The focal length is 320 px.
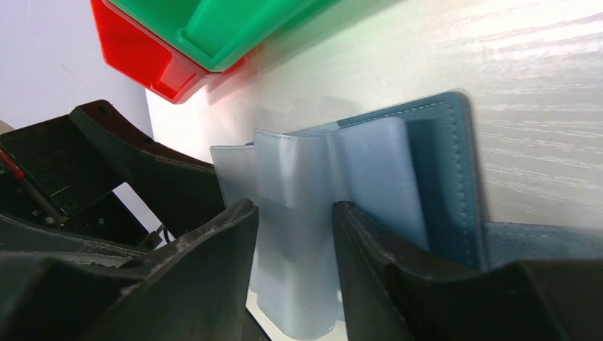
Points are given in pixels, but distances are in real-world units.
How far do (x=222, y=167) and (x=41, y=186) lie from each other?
0.089 meters

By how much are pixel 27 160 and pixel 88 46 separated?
0.559 meters

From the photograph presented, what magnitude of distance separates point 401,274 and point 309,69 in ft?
0.405

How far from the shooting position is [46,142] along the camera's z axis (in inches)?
6.52

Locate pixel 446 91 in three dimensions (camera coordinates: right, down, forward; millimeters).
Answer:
(47, -26, 102)

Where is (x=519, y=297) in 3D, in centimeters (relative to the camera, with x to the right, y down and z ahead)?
(2.3, 1.4, 3.4)

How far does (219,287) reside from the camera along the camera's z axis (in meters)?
0.091

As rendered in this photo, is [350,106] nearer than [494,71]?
No

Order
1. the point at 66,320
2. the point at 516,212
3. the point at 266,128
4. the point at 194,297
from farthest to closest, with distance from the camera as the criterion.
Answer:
the point at 266,128 → the point at 516,212 → the point at 194,297 → the point at 66,320

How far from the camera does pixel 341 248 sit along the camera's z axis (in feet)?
0.432

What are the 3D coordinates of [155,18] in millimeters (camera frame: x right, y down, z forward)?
(-76, -79, 163)

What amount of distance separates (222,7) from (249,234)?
95 millimetres

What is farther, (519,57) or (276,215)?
(276,215)

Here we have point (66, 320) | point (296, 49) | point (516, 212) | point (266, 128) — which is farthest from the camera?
point (266, 128)

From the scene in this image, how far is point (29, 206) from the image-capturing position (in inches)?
6.14

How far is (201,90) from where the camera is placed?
318mm

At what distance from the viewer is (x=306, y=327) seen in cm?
14.7

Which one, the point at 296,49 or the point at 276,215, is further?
the point at 296,49

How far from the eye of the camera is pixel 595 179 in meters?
0.075

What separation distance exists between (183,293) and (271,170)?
7.8cm

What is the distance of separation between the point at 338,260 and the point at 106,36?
0.251 metres

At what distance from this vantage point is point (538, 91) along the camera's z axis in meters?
0.081

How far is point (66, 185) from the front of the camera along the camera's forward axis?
0.164 m
